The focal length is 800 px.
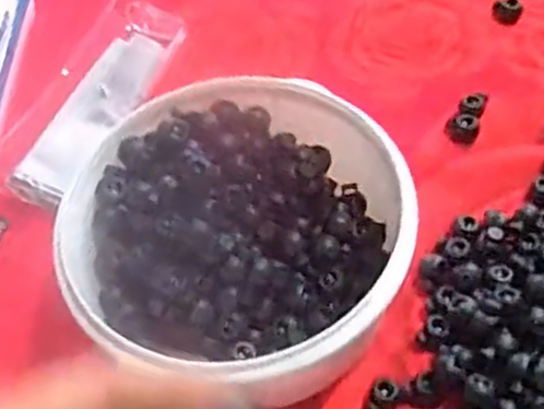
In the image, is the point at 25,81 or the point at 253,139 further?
the point at 25,81

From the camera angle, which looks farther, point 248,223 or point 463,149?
point 463,149

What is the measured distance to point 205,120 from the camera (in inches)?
16.40

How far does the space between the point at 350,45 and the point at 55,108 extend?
0.194 meters

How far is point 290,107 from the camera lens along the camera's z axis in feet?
1.418

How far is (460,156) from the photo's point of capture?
466 millimetres

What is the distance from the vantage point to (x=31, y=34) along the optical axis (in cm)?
55.1

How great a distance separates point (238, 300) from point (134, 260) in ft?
0.175

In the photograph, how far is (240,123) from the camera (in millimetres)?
421

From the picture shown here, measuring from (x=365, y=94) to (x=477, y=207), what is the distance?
104 millimetres

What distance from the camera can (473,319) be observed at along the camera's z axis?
1.268 ft

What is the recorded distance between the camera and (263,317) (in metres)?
0.392

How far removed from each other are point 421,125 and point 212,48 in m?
0.150

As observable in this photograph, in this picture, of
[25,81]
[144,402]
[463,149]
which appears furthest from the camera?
[25,81]

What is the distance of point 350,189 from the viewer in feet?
1.418

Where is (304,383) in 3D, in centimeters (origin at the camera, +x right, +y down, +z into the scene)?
(1.6, 8.8, 39.7)

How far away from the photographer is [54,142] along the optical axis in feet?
1.654

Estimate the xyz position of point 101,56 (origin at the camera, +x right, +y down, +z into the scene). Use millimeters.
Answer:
(-112, -97, 530)

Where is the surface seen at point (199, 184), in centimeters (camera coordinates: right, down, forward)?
(-3.5, -1.0, 38.9)

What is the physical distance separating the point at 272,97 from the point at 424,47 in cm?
14.1

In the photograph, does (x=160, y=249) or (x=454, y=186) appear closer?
(x=160, y=249)

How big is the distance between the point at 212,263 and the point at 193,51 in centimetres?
19.9

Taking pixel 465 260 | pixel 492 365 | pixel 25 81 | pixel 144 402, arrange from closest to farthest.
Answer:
pixel 144 402
pixel 492 365
pixel 465 260
pixel 25 81
